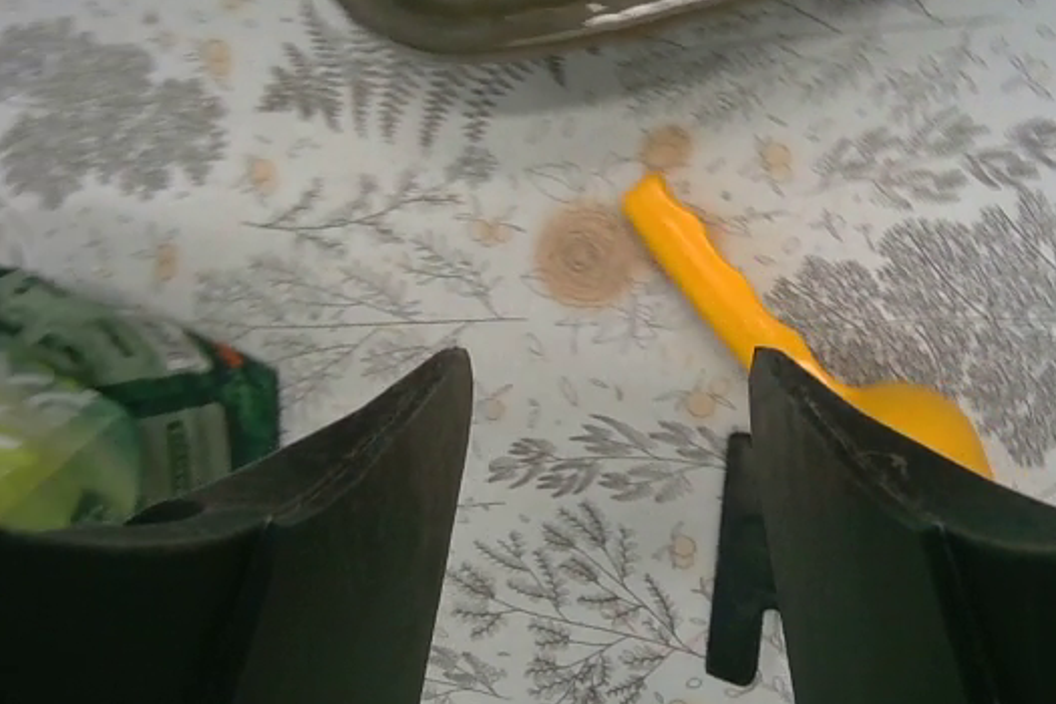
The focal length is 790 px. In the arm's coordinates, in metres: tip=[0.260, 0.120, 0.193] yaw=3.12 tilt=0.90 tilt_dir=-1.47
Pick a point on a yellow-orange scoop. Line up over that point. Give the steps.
Yellow-orange scoop: pixel (914, 411)
Where the gripper would land: (683, 319)
Error right in the image ≈ 0.085 m
Error up in the image ≈ -0.029 m
Image right, in the arm's axes = (cos(yaw), sin(yaw)) = (cos(3.12), sin(3.12)) = (-1.000, 0.022)
Image up, in the arm's axes = (-sin(yaw), cos(yaw)) = (-0.022, -1.000)
Move = error right × image right + error up × image up = 0.085 × (-1.000, 0.022) + (-0.029) × (-0.022, -1.000) = (-0.084, 0.031) m
Goal = tip + move = (0.260, 0.120) + (-0.084, 0.031) = (0.176, 0.151) m
Length of the move = √((-0.084)² + 0.031²) = 0.090 m
Already lined up (within 0.02 m)? 0.090 ≥ 0.02, so no
